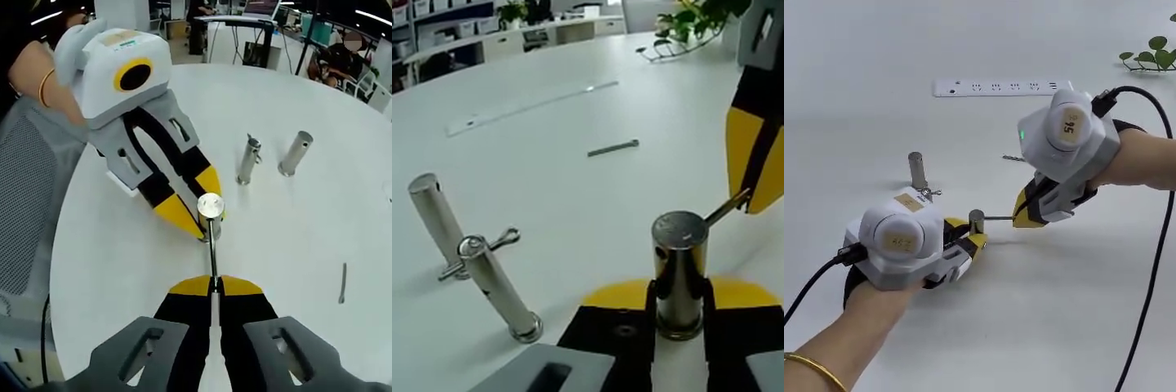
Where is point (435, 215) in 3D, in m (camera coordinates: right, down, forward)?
(-0.088, 0.014, 0.152)

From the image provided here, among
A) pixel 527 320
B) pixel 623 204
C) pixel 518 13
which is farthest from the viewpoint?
pixel 518 13

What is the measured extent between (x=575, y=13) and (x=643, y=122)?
12.520 ft

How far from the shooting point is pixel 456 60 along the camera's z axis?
3.455 m

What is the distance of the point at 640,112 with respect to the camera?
35.5 centimetres

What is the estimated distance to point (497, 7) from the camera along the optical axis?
2.870 metres

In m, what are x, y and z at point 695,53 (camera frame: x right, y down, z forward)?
(0.272, -0.375, 0.668)

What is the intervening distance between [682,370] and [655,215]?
0.366 ft

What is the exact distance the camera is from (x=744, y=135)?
11.8 centimetres

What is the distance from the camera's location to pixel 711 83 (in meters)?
0.432

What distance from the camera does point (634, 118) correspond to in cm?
34.4

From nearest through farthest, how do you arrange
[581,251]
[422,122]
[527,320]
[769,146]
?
[769,146] → [527,320] → [581,251] → [422,122]

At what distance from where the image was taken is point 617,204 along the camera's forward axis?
0.716 ft

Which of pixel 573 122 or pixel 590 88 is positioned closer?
pixel 573 122

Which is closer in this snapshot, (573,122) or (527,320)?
(527,320)

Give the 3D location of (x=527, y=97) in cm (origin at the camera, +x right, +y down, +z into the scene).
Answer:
(-10.9, -15.8, 47.0)

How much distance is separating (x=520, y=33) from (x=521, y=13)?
468 millimetres

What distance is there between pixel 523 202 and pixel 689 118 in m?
0.219

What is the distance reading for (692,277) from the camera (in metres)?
0.102

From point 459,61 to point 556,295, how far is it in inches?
165.27

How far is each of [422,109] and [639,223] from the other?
544 millimetres

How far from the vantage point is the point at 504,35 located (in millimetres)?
2563

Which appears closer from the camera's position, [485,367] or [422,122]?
[485,367]
